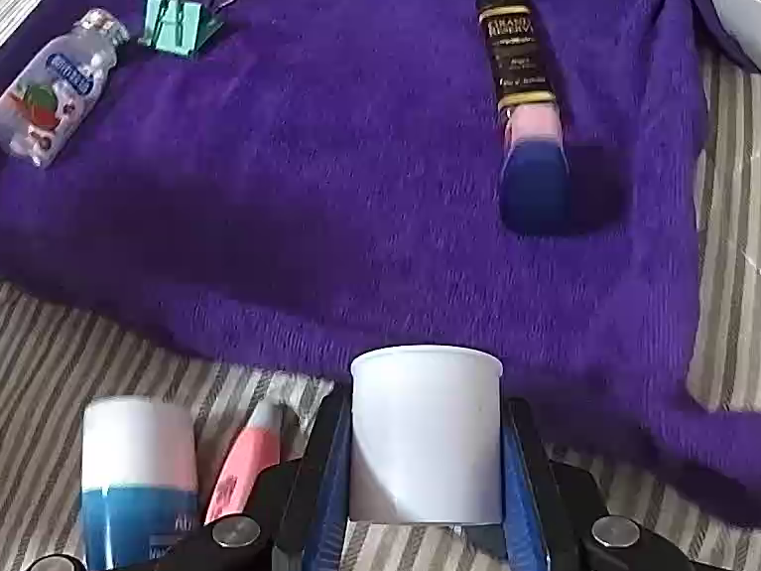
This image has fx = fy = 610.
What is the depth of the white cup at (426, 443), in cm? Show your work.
Actual size ≈ 3.2 cm
Edge pixels: (426, 526), (427, 346)
Apparent size = √((427 − 426)² + (526 − 346)²) = 180 px
Distance from the camera = focal length × actual size / apparent size = 610 × 3.2 / 180 = 10.8 cm
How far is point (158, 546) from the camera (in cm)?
13.8
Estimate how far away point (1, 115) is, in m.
0.227
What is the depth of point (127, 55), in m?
0.282
